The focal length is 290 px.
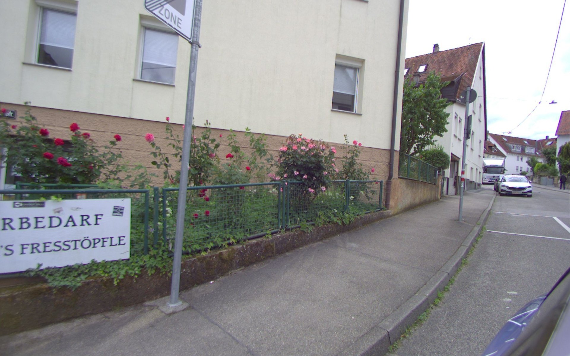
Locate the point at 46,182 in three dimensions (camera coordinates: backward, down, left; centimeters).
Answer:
(-436, 11, 348)

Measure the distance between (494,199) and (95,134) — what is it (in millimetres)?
18708

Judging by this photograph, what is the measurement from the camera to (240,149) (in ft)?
19.8

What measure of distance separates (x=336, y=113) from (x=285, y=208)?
409cm

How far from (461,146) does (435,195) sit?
10430 millimetres

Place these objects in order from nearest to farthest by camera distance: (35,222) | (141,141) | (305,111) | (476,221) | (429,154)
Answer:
(35,222)
(141,141)
(305,111)
(476,221)
(429,154)

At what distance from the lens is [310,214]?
525cm

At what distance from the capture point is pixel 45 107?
20.6 ft

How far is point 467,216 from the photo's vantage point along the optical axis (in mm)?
8876

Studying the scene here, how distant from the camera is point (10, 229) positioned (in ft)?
8.27

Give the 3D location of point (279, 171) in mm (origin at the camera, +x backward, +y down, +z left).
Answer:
(-5474, -47, 33)

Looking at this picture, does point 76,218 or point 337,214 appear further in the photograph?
point 337,214

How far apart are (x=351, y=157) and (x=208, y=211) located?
3.98 metres

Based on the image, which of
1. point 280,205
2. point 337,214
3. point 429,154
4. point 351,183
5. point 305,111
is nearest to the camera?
point 280,205

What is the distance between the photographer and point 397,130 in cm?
827

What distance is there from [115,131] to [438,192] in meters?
12.6

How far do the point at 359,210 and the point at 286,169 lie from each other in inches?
95.0

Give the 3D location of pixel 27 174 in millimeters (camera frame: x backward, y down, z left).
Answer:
(-4233, -1, 3649)

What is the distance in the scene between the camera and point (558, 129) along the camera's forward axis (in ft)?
152

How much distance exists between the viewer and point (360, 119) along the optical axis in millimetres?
8001

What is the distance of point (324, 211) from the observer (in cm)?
561

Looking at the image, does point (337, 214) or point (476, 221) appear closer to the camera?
point (337, 214)

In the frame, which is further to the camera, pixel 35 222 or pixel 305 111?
pixel 305 111
